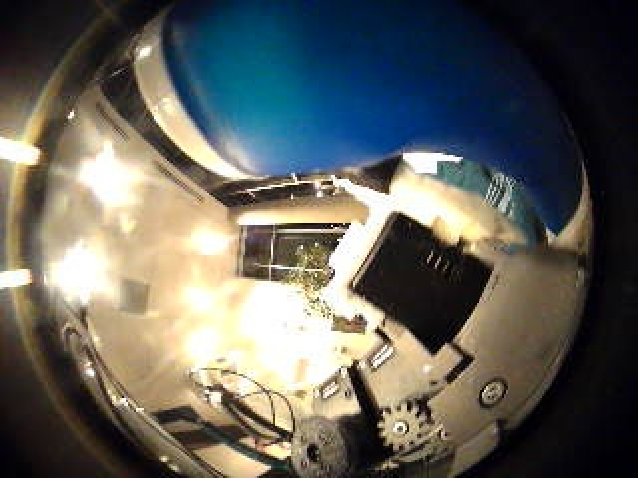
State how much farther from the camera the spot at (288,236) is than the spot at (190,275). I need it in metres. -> 1.29 m.
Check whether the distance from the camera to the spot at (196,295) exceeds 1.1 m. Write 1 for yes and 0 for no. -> 1
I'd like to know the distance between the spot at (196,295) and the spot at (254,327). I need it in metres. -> 1.31 m.
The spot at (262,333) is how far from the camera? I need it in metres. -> 2.53 m.
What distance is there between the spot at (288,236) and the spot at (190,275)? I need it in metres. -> 2.27 m.
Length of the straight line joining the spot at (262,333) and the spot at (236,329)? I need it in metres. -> 0.65 m.
